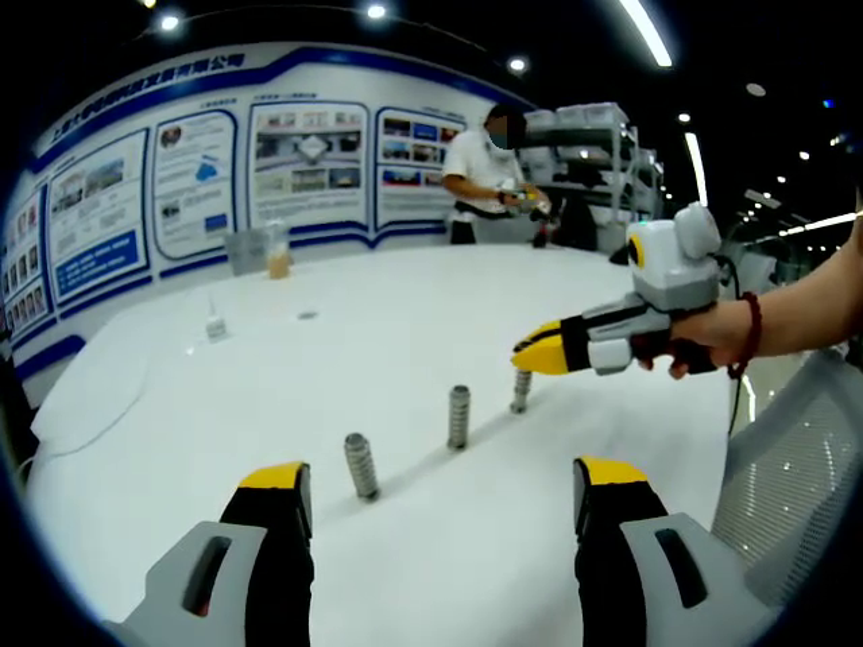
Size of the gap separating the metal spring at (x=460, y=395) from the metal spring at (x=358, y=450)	2.6 inches
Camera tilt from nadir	67°
